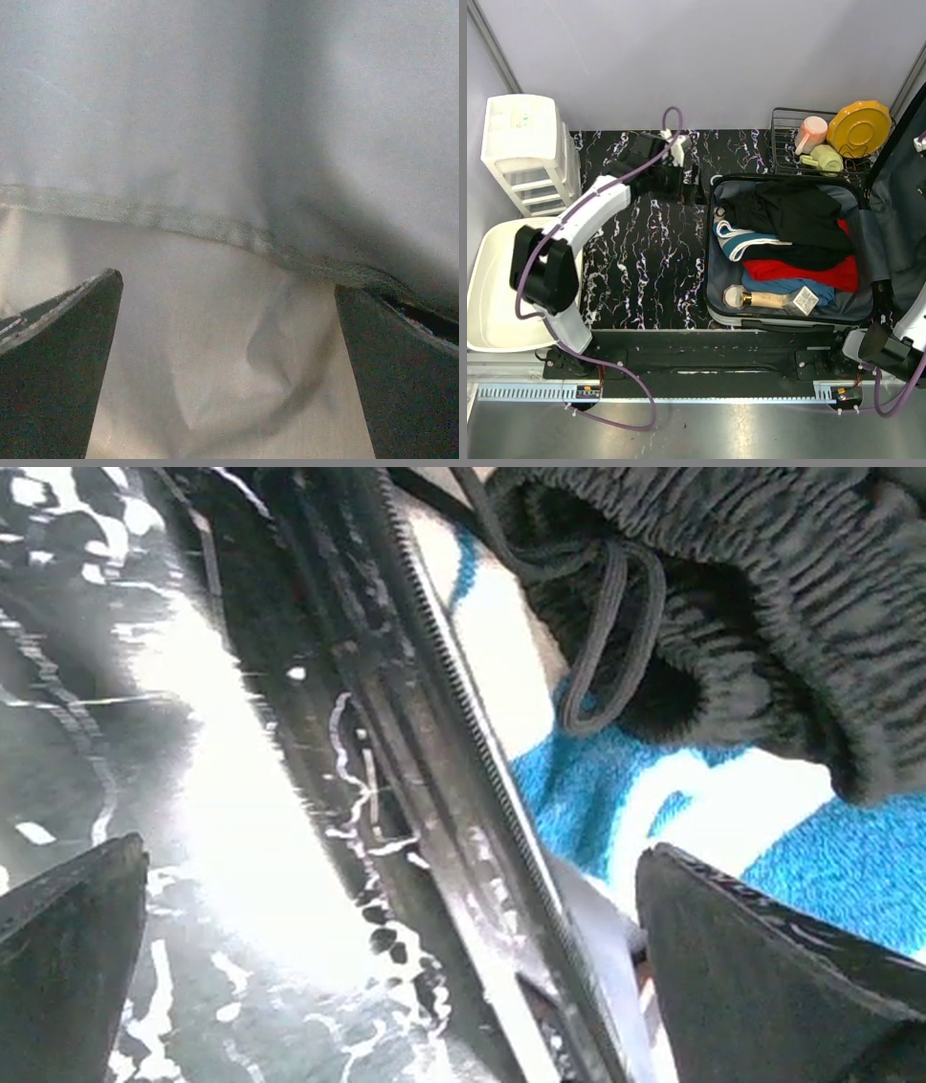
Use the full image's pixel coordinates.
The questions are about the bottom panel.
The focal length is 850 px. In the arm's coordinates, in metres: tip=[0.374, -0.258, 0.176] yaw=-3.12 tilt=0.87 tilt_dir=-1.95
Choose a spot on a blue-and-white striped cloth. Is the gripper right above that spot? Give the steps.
Blue-and-white striped cloth: pixel (682, 807)
Where the gripper would land: (201, 769)
Offset right in the image ~ 0.108 m
Offset up in the image ~ -0.002 m
Image right, in the arm's axes = (cos(yaw), sin(yaw)) = (cos(-3.12), sin(-3.12)) = (-1.000, -0.022)
Image up, in the arm's axes = (-sin(yaw), cos(yaw)) = (0.022, -1.000)
Move = offset right * image right + offset up * image up = 0.108 * (-1.000, -0.022) + (-0.002) * (0.022, -1.000) = (-0.108, 0.000) m
Target = tip + move = (0.374, -0.258) + (-0.108, 0.000) = (0.266, -0.258) m
Distance to move = sqrt((-0.108)**2 + 0.000**2) = 0.108 m
Lined up (within 0.02 m)? 0.108 >= 0.02, so no
